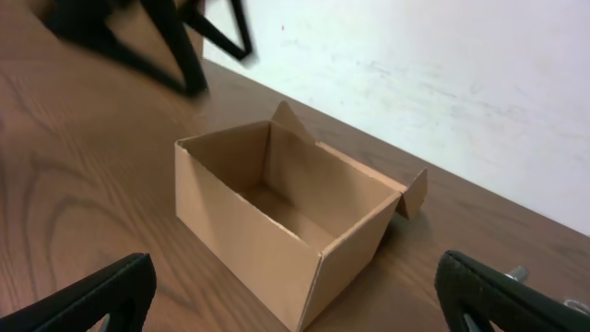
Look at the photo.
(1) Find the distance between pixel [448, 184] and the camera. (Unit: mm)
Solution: 549
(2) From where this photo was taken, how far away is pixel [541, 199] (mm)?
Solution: 507
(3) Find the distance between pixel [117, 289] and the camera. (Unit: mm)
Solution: 78
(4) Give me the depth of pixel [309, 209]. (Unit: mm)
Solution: 385
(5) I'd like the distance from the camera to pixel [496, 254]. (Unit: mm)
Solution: 399
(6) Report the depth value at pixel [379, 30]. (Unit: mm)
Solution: 611
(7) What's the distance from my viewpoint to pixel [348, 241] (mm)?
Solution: 232
